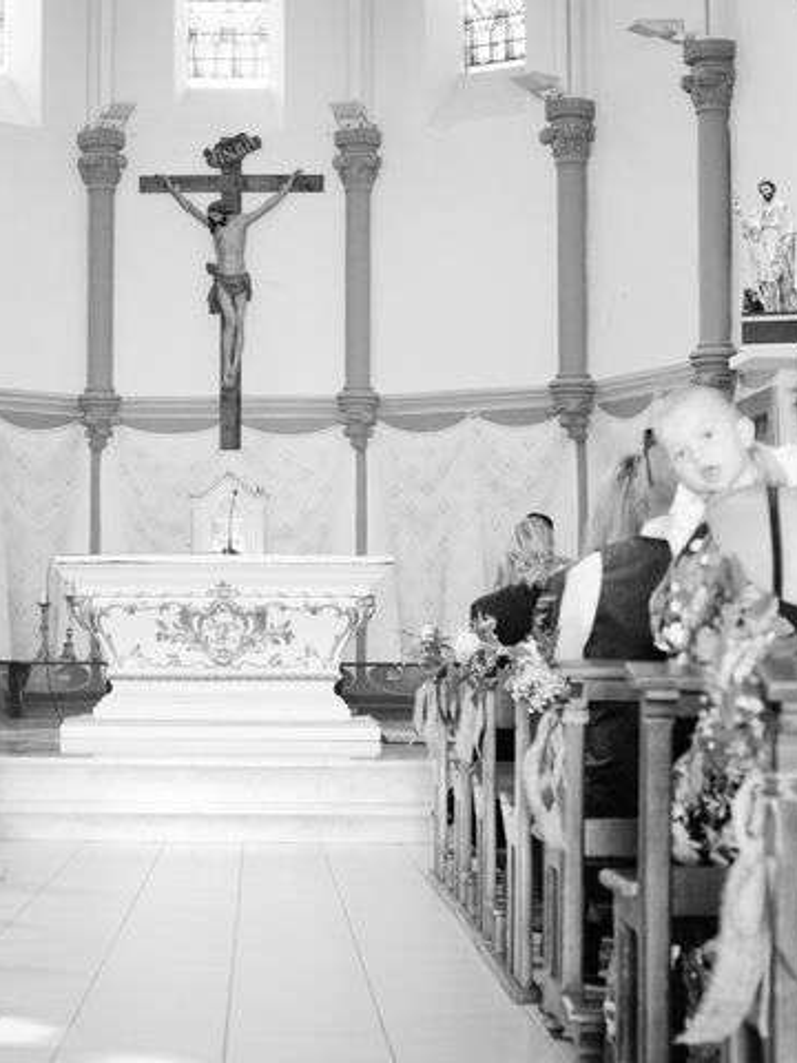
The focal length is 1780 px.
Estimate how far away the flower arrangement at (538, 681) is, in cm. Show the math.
Endpoints: (513, 648), (561, 706)
Physical span ≈ 18.1 cm
Span in pixels = √((561 − 513)² + (706 − 648)²) = 75 px
Distance from the camera = focal length × physical span ÷ span in pixels = 1780 × 18.1 ÷ 75 = 429.6 cm
